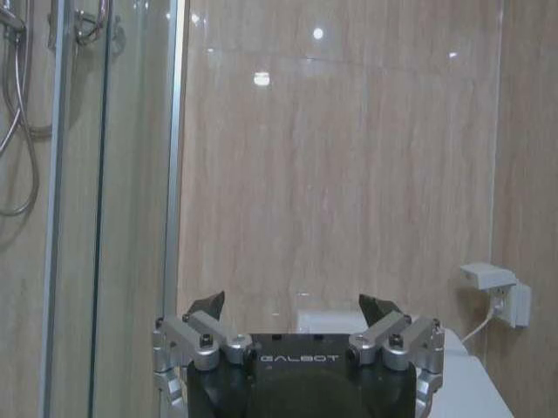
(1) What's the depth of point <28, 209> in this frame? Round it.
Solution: about 88 cm
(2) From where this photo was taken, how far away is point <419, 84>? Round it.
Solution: about 96 cm
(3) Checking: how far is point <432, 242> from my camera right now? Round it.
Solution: about 95 cm
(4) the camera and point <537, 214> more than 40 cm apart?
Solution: yes
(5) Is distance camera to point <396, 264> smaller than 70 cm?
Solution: no
